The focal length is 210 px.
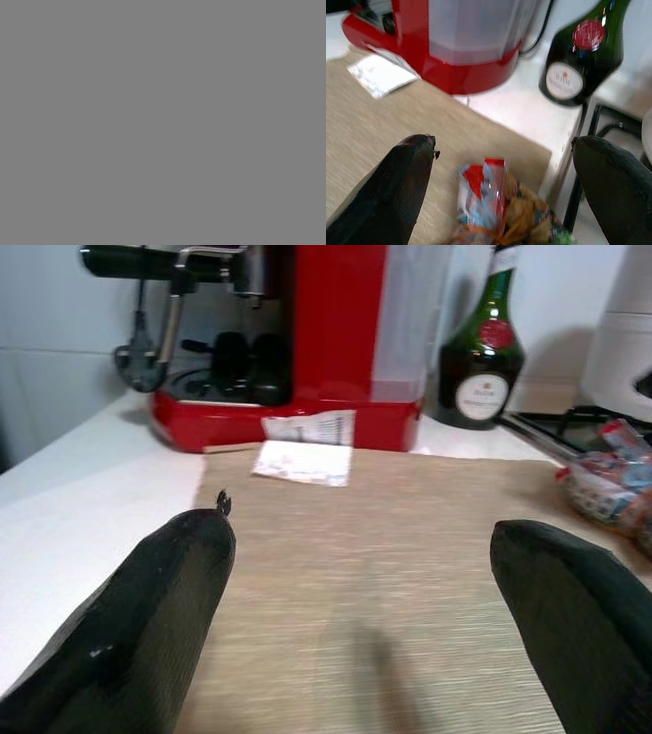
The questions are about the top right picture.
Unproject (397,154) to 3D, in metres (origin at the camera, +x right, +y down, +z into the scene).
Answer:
(-0.033, 0.012, 0.074)

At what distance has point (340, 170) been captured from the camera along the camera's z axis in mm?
187

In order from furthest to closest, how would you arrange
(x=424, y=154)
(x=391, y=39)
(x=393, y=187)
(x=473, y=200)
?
(x=391, y=39) → (x=473, y=200) → (x=424, y=154) → (x=393, y=187)

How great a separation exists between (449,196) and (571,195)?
12.2 centimetres

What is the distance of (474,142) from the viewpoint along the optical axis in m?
0.24

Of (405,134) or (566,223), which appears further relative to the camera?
(405,134)

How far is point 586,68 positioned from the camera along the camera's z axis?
274mm

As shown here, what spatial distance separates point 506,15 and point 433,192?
0.22 metres

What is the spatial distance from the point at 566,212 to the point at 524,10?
0.26 meters

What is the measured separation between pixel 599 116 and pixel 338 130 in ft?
1.14

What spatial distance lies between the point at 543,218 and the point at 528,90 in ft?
0.71

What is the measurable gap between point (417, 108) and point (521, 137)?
137 mm

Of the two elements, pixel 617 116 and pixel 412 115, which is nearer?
pixel 412 115

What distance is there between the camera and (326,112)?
0.743ft

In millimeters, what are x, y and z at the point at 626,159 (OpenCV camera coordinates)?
(47, 13, 71)

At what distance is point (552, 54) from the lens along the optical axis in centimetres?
29.2

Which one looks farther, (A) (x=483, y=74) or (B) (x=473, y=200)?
(A) (x=483, y=74)

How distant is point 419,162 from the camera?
0.262ft

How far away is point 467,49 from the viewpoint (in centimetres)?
25.2

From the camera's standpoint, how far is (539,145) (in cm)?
26.5

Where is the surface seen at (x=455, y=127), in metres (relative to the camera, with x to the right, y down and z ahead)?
(-0.041, 0.009, 0.253)

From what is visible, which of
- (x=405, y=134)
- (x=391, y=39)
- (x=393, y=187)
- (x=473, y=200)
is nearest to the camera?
(x=393, y=187)

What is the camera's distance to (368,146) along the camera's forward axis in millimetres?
210
